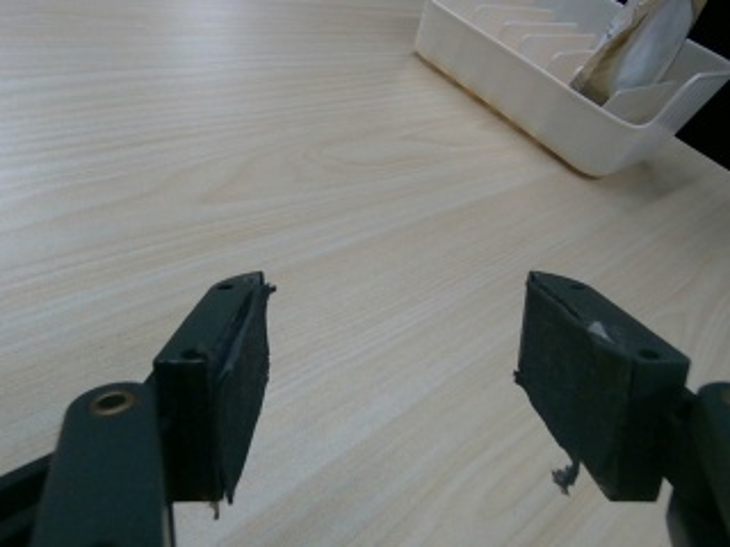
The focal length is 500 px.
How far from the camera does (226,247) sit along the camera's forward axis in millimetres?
221

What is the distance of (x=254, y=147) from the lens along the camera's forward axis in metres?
0.28

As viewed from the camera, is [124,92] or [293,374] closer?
[293,374]

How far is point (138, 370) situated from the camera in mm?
168

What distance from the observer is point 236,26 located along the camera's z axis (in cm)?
38.8

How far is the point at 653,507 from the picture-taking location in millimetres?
196

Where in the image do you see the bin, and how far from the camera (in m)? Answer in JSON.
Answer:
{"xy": [555, 103], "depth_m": 0.372}

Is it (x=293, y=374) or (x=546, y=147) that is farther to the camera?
(x=546, y=147)

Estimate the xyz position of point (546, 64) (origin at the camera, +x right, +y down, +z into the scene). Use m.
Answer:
(0.166, -0.192, 0.456)

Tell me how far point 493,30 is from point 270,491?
46.6cm

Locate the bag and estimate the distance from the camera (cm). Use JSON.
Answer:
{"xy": [637, 44], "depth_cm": 36.5}

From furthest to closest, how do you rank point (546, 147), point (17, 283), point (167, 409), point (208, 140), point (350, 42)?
1. point (350, 42)
2. point (546, 147)
3. point (208, 140)
4. point (17, 283)
5. point (167, 409)

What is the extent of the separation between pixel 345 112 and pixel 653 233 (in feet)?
0.78

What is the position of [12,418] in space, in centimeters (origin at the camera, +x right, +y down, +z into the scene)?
(-10.6, 4.3, 14.5)

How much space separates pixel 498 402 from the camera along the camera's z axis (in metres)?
0.21

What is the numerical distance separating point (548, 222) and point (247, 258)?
20.3cm

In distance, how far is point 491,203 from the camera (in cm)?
31.9

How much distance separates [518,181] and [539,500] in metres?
0.23

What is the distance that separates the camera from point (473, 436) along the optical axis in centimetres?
19.3
